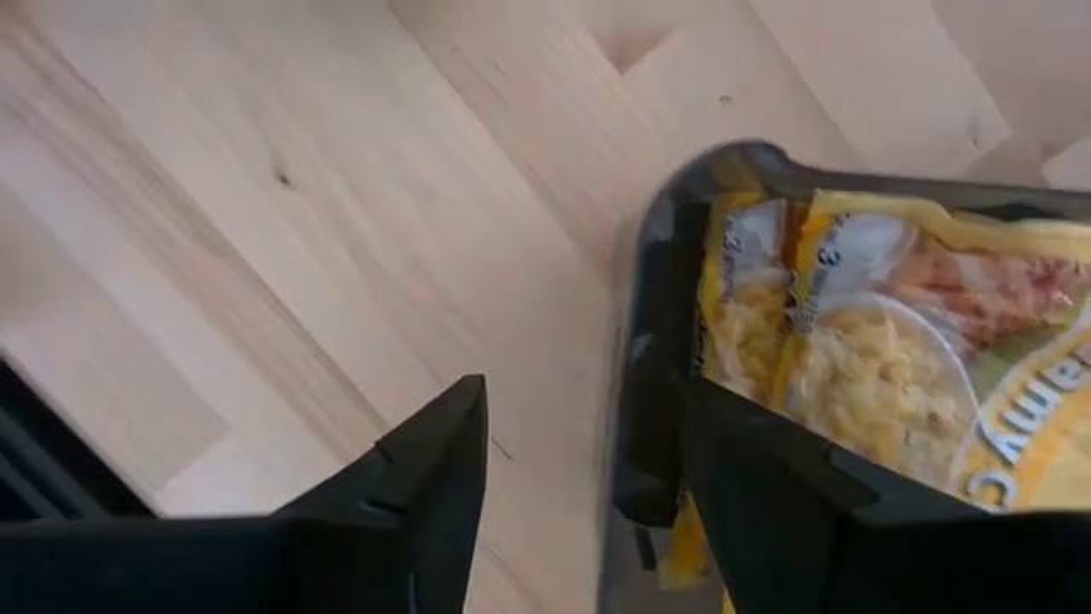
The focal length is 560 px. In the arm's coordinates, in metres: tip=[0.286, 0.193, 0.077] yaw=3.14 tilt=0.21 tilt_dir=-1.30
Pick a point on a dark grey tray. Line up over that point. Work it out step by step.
Dark grey tray: at (640, 341)
Spot straight below the gripper: (586, 320)
Gap right in the image ≈ 0.019 m
Gap up in the image ≈ -0.007 m
Image right, in the arm's axes = (cos(yaw), sin(yaw)) = (cos(3.14), sin(3.14)) = (-1.000, 0.002)
Image up, in the arm's axes = (-sin(yaw), cos(yaw)) = (-0.002, -1.000)
Move = gap right * image right + gap up * image up = 0.019 * (-1.000, 0.002) + (-0.007) * (-0.002, -1.000) = (-0.019, 0.007) m
New position = tip + move = (0.286, 0.193) + (-0.019, 0.007) = (0.267, 0.200) m
Distance to move = sqrt((-0.019)^2 + 0.007^2) = 0.02025 m
Lined up before moving (within 0.02 m)? 0.02025 >= 0.02, so no
